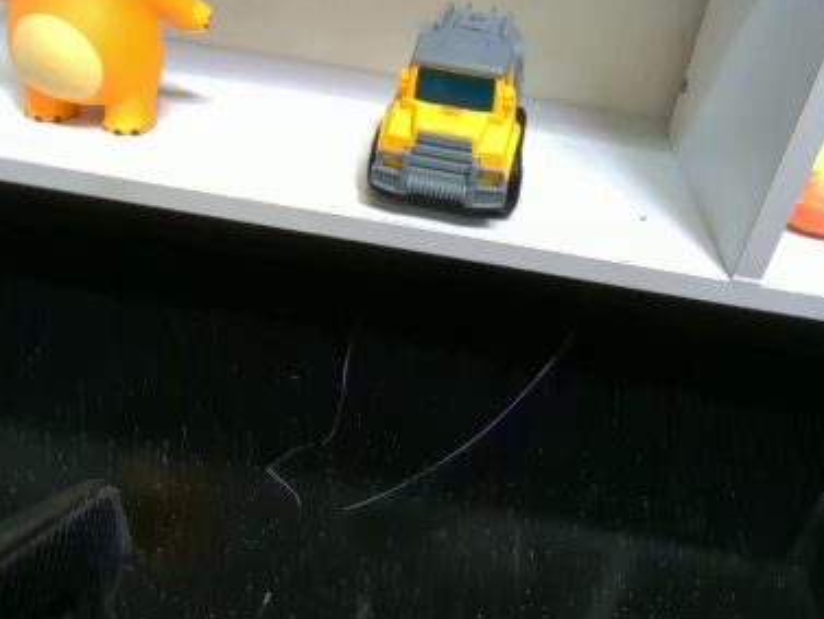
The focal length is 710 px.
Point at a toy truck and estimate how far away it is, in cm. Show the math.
Pixel: (449, 108)
Opposite edges: (396, 92), (522, 120)
Span in pixels = √((522 - 396)² + (120 - 92)²) = 129 px
Actual span ≈ 5.3 cm
Depth = focal length × actual span / span in pixels = 710 × 5.3 / 129 = 29.2 cm
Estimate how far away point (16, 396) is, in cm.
31.9
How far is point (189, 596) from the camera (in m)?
0.249
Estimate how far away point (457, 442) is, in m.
0.329
